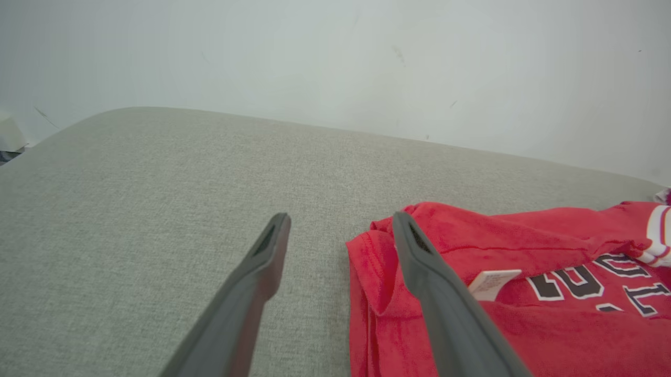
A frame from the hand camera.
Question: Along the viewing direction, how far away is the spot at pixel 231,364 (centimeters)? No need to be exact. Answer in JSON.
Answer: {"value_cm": 6}

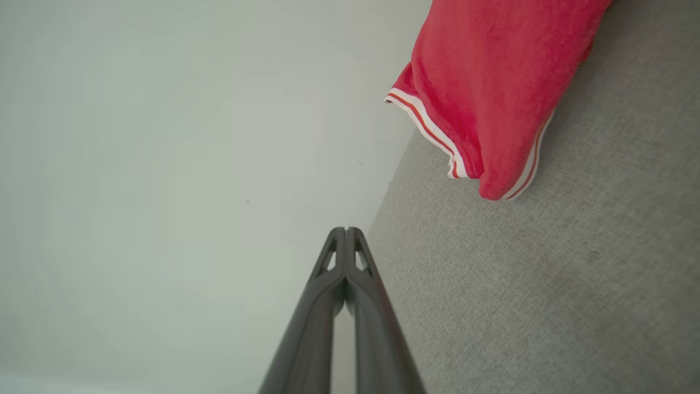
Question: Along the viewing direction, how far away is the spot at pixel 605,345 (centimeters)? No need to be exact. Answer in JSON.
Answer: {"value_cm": 11}

